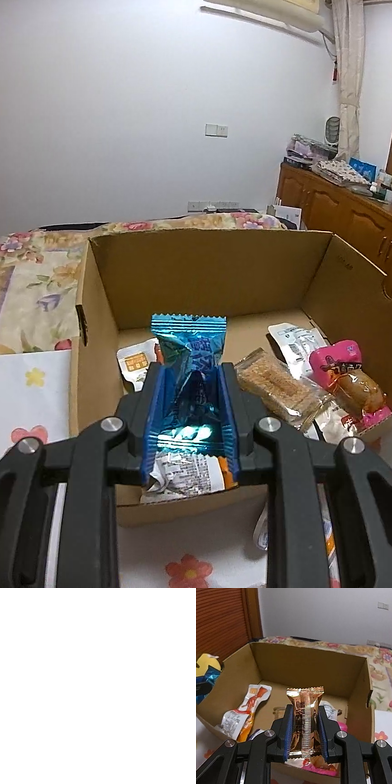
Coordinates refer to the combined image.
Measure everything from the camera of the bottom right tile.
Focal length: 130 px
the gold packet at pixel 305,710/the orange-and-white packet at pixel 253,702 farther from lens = The orange-and-white packet.
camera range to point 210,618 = 27.8 inches.
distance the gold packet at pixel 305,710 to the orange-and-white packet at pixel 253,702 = 9.2 inches.
